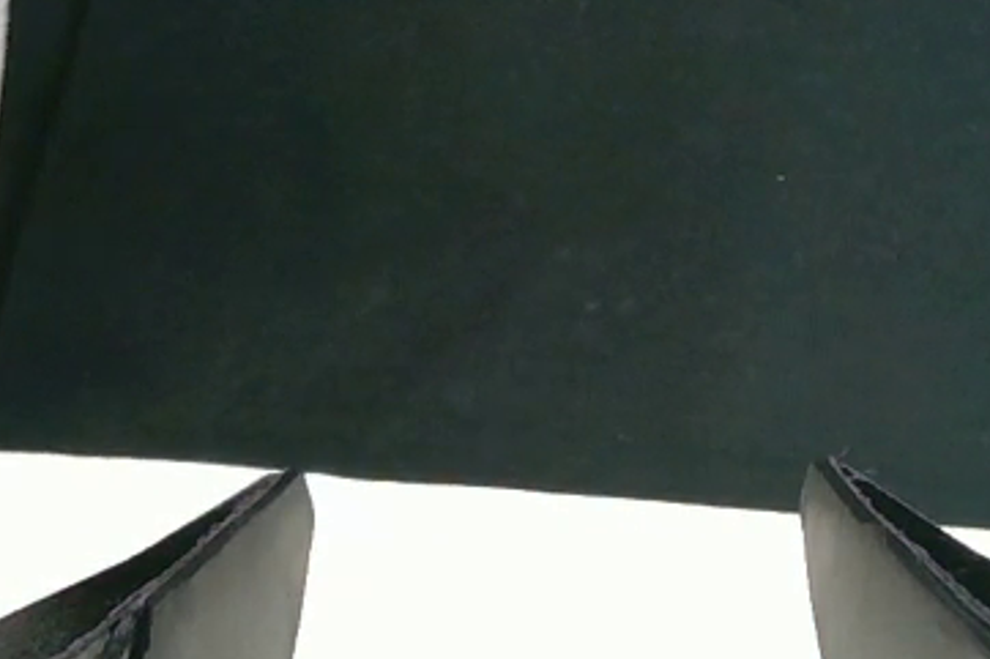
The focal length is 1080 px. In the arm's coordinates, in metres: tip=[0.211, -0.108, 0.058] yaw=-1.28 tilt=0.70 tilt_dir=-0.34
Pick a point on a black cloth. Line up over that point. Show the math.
Black cloth: pixel (660, 99)
Going straight down, the gripper lands at: (426, 384)
Error right in the image ≈ 0.047 m
Error up in the image ≈ 0.048 m
Image right, in the arm's axes = (cos(yaw), sin(yaw)) = (cos(-1.28), sin(-1.28)) = (0.287, -0.958)
Image up, in the arm's axes = (-sin(yaw), cos(yaw)) = (0.958, 0.287)
Move = error right × image right + error up × image up = 0.047 × (0.287, -0.958) + 0.048 × (0.958, 0.287) = (0.059, -0.031) m
New position = tip + move = (0.211, -0.108) + (0.059, -0.031) = (0.270, -0.139) m
Distance to move = √(0.059² + (-0.031)²) = 0.067 m
Lined up to begin with (within 0.02 m)? 0.067 ≥ 0.02, so no
